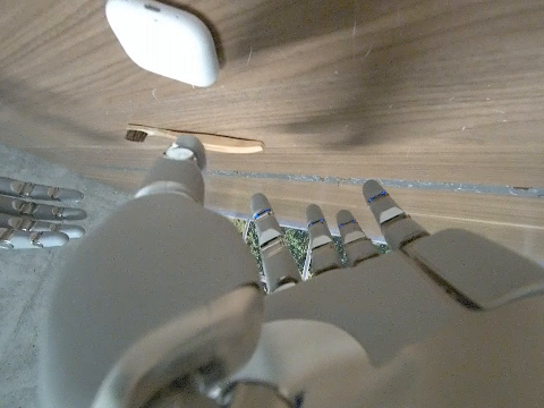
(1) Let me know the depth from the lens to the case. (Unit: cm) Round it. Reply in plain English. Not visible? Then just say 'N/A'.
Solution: 17 cm, roughly.
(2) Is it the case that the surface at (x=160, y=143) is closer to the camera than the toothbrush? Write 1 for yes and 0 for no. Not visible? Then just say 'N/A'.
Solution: 0
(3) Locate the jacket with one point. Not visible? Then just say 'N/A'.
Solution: N/A
